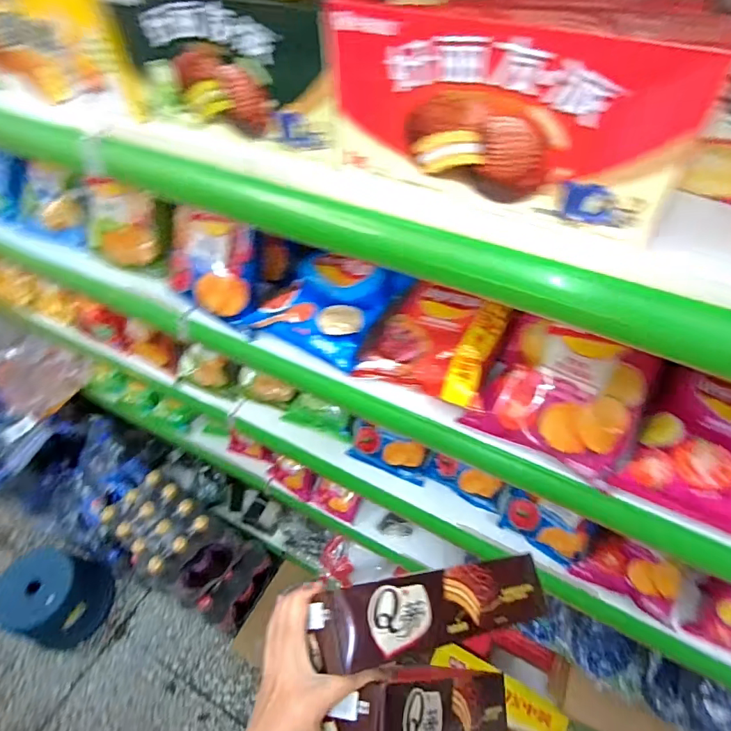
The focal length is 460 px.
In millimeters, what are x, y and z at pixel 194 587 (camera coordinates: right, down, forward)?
(-429, 560, 1125)

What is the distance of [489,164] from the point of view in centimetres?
33.5

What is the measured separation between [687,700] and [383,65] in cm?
97.1

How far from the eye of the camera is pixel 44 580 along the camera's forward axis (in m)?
1.270

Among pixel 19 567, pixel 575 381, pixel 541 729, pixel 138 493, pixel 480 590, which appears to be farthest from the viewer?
pixel 19 567

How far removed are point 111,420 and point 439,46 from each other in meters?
1.372

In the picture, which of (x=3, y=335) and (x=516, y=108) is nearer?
(x=516, y=108)

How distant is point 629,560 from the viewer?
613 mm

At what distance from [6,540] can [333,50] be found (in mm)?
1997

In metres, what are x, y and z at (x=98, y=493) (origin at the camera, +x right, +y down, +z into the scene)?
(-0.741, 0.360, 1.266)

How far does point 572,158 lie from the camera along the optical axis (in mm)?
303

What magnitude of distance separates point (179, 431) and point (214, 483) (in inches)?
10.18

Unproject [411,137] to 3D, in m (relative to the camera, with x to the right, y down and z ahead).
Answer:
(0.034, -0.164, 0.349)

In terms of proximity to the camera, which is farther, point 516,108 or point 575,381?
point 575,381

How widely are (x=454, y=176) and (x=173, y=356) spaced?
68.7 cm

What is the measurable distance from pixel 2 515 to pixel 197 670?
3.118ft

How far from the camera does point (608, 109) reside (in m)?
0.277

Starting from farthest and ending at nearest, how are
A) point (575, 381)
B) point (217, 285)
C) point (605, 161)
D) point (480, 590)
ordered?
point (217, 285)
point (575, 381)
point (480, 590)
point (605, 161)

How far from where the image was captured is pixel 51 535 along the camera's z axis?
1394 millimetres

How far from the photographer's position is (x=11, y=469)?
1180 millimetres

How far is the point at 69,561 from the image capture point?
1.302m

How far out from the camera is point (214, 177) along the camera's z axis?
1.482ft

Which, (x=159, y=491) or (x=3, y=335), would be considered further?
(x=3, y=335)
